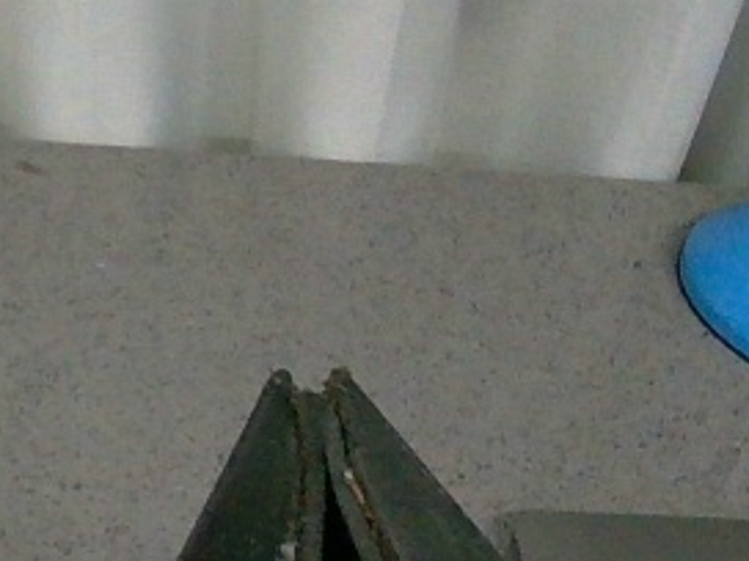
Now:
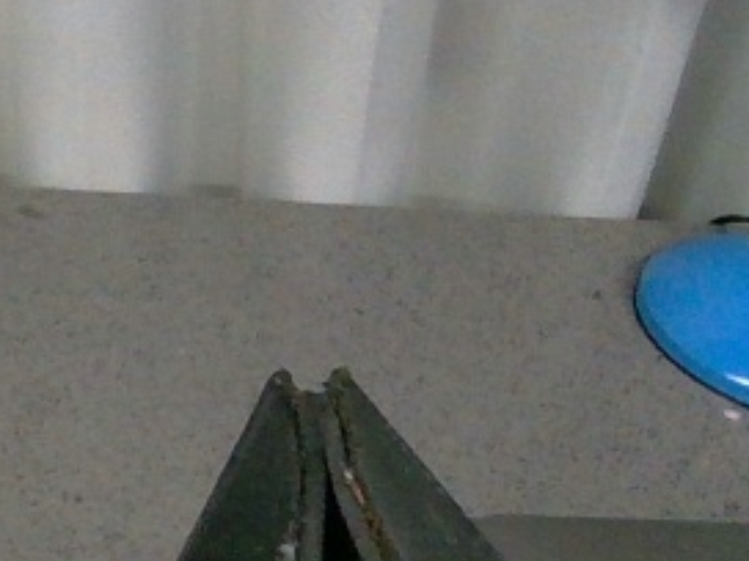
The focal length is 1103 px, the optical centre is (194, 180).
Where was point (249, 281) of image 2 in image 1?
[263, 246]
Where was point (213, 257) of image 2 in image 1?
[225, 218]
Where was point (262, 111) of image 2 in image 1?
[280, 61]
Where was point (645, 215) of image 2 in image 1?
[687, 178]
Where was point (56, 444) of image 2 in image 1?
[54, 424]
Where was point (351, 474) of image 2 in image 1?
on the gripper
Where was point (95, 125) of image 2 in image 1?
[99, 74]
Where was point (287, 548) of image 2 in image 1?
on the gripper
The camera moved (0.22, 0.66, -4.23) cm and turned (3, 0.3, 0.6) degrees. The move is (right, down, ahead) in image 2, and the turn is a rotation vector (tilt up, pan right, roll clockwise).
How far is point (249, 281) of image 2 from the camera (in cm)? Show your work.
Same point in image 1: (263, 246)
Lens distortion: small
Corrected for the turn = (263, 246) rotated by (-3, -0.3, -0.6) degrees = (258, 303)
Shift in y = 303 - 281 = 22 px
Pixels from centre = 303 - 180 = 123 px
Depth = (focal length * move down - pixels from centre * move ahead) / shift = (1103 * 0.66 - 123 * (-4.23)) / 22 = (727.98 - (-520.29)) / 22 = 1248.27 / 22 = 56.7 cm
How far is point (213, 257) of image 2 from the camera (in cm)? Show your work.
Same point in image 1: (225, 218)
Lens distortion: small
Corrected for the turn = (225, 218) rotated by (-3, -0.3, -0.6) degrees = (220, 276)
Shift in y = 276 - 257 = 19 px
Pixels from centre = 276 - 180 = 96 px
Depth = (focal length * move down - pixels from centre * move ahead) / shift = (1103 * 0.66 - 96 * (-4.23)) / 19 = (727.98 - (-406.08)) / 19 = 1134.06 / 19 = 59.7 cm
